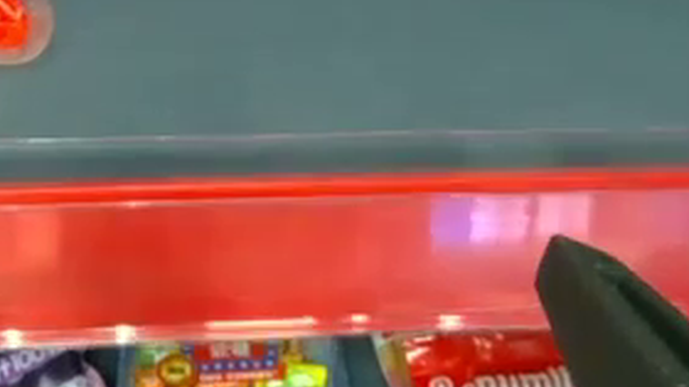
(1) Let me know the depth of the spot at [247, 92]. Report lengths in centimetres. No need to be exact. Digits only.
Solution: 19
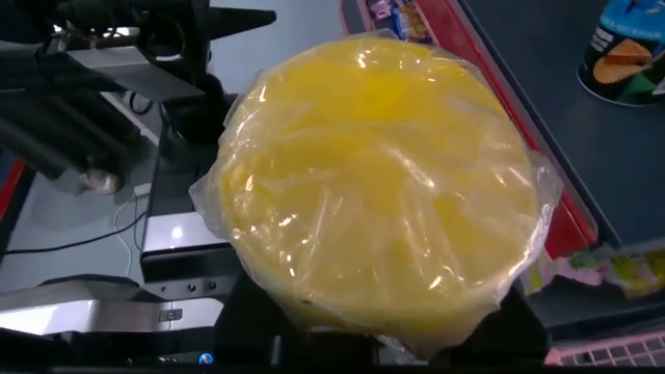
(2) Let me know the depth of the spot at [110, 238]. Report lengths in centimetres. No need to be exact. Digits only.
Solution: 142
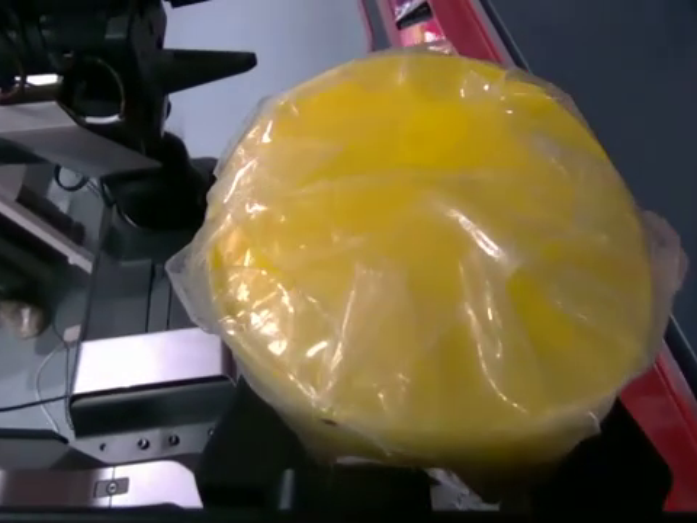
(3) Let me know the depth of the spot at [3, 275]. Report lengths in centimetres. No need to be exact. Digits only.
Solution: 138
